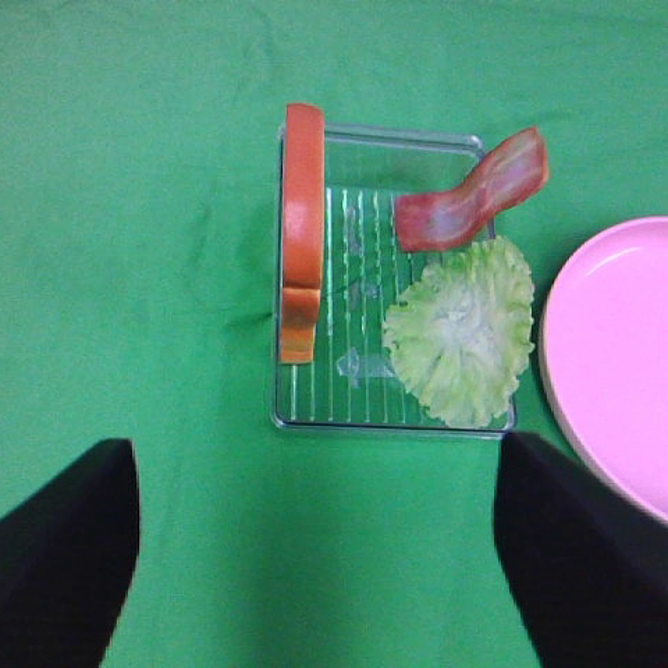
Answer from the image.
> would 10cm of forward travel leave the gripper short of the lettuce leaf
yes
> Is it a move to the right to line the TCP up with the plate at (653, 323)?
yes
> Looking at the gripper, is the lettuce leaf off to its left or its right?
right
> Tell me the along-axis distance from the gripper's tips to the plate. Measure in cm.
32.0
